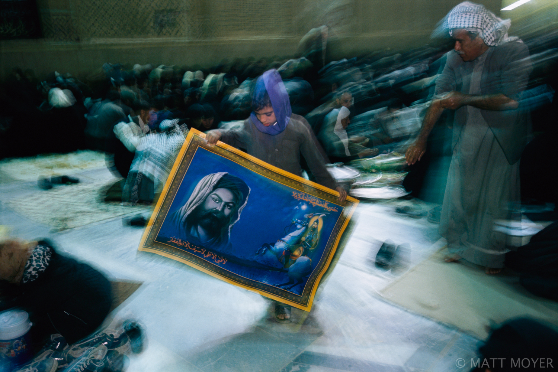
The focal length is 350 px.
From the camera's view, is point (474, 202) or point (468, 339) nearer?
point (468, 339)

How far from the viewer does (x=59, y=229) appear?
3.34 meters

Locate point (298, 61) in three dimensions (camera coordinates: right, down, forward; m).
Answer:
(0.16, -1.02, 2.86)

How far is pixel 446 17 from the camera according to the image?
2184 mm

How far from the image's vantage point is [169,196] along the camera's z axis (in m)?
1.79

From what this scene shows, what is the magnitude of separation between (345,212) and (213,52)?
197 cm

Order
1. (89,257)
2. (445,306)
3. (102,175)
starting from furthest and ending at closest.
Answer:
(102,175), (89,257), (445,306)

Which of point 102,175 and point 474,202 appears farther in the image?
point 102,175

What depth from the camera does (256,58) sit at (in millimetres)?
2793

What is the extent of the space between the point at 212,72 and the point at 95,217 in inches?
74.5

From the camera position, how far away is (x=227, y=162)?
181 cm

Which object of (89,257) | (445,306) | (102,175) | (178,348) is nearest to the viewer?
(178,348)

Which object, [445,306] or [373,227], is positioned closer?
[445,306]

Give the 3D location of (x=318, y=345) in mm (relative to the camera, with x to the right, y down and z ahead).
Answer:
(200, 814, 1792)

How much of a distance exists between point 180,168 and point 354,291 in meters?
1.33

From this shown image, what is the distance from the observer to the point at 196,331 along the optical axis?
1.88m

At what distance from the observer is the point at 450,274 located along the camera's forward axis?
239cm

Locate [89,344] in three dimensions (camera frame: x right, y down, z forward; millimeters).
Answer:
(-882, 739, 1630)

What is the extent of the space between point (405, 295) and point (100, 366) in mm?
1706

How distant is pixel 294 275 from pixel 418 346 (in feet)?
2.34

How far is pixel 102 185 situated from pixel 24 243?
10.1 feet

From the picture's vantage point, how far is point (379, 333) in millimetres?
1870

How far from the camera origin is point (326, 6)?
264 cm
